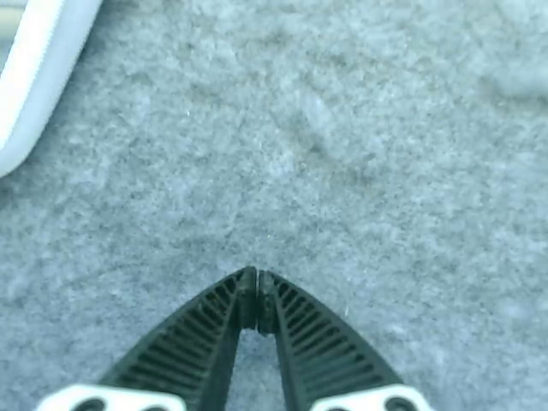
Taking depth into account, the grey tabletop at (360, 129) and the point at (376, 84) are 19 mm apart.
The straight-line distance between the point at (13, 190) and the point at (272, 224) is 97 mm.
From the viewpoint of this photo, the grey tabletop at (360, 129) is 143 mm away.
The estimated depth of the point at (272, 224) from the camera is 138 mm.
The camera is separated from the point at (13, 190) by 143 mm.
